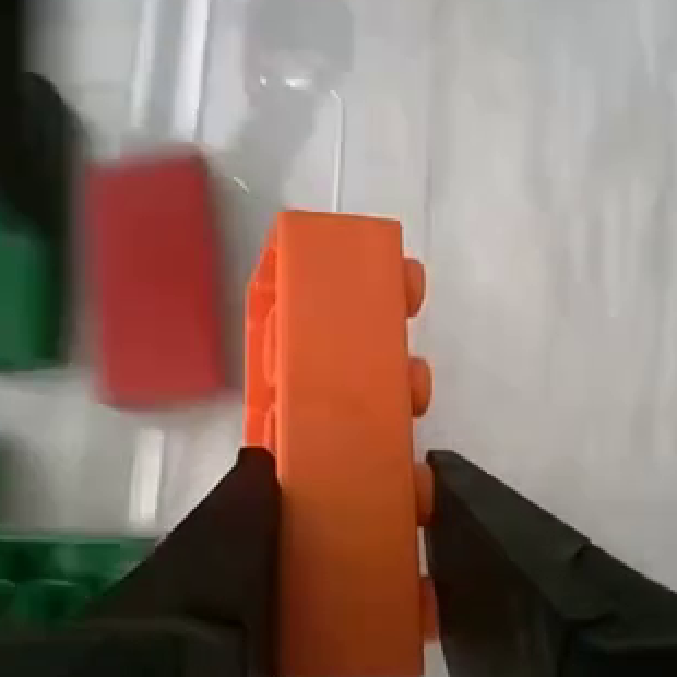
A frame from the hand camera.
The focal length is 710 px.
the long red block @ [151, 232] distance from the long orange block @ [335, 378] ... 8.8 centimetres
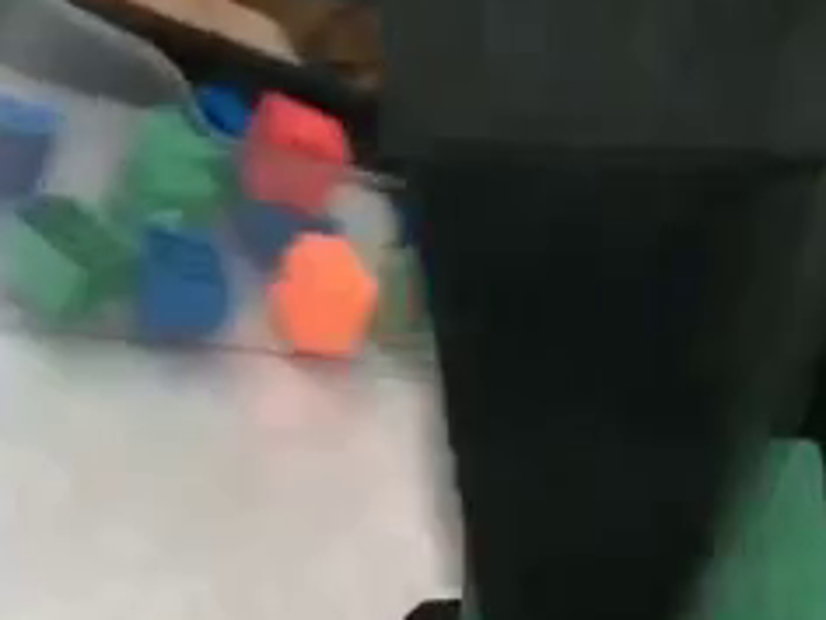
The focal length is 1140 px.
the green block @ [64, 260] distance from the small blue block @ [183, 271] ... 3.8 centimetres
